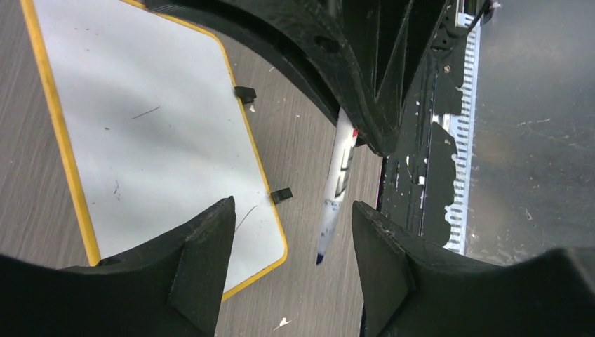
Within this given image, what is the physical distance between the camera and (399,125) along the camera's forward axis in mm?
147

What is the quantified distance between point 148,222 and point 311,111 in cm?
26.5

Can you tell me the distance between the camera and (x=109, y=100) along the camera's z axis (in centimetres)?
24.1

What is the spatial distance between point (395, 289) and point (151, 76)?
0.945ft

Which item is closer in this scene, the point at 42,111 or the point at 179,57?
the point at 179,57

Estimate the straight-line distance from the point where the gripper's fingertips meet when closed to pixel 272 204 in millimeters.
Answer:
230

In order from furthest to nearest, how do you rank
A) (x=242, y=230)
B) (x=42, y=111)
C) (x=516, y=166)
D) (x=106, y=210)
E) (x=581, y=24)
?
(x=581, y=24)
(x=516, y=166)
(x=42, y=111)
(x=242, y=230)
(x=106, y=210)

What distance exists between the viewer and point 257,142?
1.342ft

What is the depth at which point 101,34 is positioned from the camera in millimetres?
254

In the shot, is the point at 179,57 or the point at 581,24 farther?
the point at 581,24

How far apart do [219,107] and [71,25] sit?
0.502 feet

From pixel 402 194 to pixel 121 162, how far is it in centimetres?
34.1

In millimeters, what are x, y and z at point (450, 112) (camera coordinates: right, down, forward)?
(227, -86, 447)

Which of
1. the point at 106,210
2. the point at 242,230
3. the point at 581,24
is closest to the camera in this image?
the point at 106,210

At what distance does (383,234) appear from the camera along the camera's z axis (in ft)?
0.320

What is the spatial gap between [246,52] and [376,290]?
0.395m

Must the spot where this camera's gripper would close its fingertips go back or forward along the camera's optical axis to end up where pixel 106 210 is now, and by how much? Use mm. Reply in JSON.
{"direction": "forward", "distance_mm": 62}

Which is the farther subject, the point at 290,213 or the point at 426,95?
the point at 426,95

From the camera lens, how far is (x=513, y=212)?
43.5 centimetres

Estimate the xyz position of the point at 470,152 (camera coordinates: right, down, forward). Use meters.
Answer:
(0.254, -0.026, 0.441)

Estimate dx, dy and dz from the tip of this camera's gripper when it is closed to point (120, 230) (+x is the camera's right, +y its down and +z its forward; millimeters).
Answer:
(-124, 25, 65)

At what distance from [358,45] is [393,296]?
86 millimetres

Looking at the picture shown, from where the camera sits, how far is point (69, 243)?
362 millimetres

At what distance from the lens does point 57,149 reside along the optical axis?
376 mm

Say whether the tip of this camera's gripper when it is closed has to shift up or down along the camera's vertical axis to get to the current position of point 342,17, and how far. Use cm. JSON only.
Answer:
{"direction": "up", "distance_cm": 6.4}

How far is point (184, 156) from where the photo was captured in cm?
28.7

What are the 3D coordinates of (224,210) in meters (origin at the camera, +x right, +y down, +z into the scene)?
(-0.031, 0.017, 0.131)
